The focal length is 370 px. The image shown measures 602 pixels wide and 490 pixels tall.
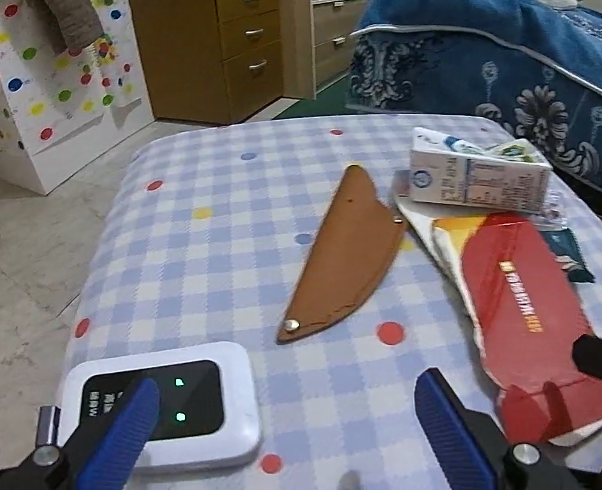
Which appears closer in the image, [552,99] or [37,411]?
[552,99]

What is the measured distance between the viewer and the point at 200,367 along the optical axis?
15.6 cm

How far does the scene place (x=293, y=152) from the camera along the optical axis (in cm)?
34.2

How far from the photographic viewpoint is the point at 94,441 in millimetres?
70

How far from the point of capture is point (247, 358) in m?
0.162

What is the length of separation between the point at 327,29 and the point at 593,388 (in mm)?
1733

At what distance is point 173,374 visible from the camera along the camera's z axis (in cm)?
15.3

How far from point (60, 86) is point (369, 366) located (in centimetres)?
137.9

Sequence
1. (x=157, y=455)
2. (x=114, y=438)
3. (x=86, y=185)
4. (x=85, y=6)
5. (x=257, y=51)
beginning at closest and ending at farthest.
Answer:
(x=114, y=438) < (x=157, y=455) < (x=85, y=6) < (x=86, y=185) < (x=257, y=51)

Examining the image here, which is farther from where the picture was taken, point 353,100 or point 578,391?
point 353,100

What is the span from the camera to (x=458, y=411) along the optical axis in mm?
84

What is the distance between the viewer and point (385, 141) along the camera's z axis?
0.359 metres

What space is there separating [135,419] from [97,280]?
0.562 ft

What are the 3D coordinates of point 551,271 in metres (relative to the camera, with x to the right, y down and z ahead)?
(0.155, 0.012, 0.194)

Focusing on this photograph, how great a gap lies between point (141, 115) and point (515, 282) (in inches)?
62.86

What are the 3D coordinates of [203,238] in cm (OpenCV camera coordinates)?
(-6.7, -0.5, 25.1)

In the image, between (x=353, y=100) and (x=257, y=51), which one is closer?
(x=353, y=100)

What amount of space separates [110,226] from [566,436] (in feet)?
1.121

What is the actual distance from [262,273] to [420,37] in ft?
1.542

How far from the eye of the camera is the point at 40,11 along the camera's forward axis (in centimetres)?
81.5

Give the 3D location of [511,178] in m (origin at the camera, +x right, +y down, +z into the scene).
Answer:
(0.148, -0.050, 0.231)

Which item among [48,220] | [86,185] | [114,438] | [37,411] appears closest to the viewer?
[114,438]

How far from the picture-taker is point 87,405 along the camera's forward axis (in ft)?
0.455
